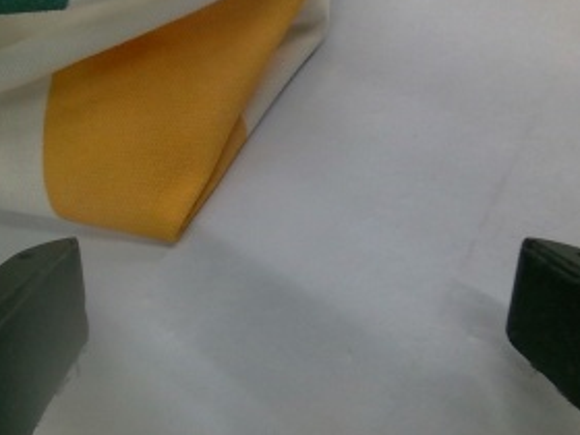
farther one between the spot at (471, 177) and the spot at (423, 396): the spot at (471, 177)
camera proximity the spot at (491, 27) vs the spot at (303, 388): the spot at (303, 388)
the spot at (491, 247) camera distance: 118 mm
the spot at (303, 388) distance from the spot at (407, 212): 54 mm
